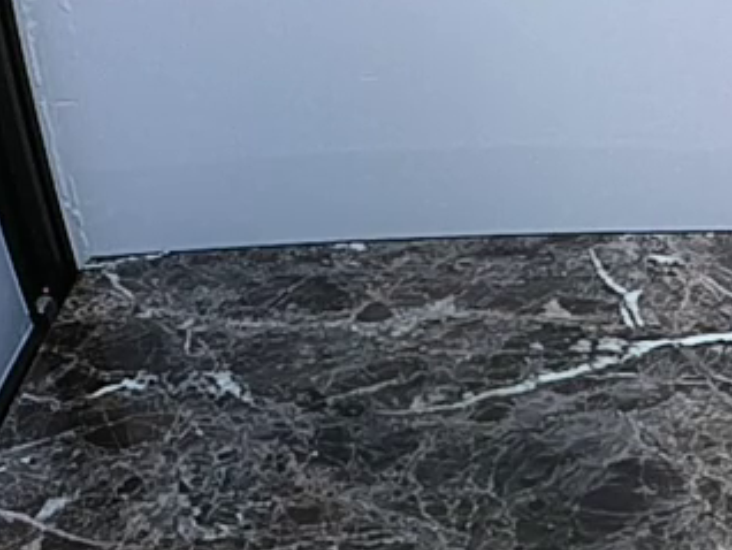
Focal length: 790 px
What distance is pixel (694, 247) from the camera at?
40.9 centimeters
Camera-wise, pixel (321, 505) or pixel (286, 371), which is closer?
Pixel (321, 505)
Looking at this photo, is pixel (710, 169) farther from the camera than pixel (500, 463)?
Yes
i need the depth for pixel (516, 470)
28.1 centimeters
